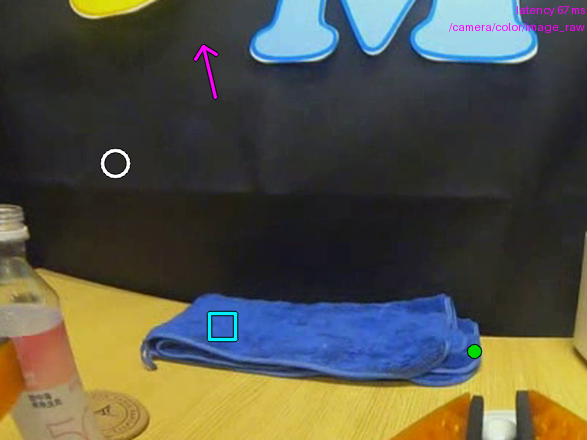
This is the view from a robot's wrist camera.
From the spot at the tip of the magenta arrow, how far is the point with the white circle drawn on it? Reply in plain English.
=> That's roughly 23.2 cm.
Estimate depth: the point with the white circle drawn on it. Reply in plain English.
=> About 67.7 cm from the camera.
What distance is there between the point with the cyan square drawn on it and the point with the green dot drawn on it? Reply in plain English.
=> About 28.4 cm.
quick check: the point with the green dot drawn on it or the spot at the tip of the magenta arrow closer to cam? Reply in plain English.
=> Closer: the point with the green dot drawn on it
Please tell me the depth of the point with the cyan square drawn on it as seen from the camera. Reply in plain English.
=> 52.9 cm or so.
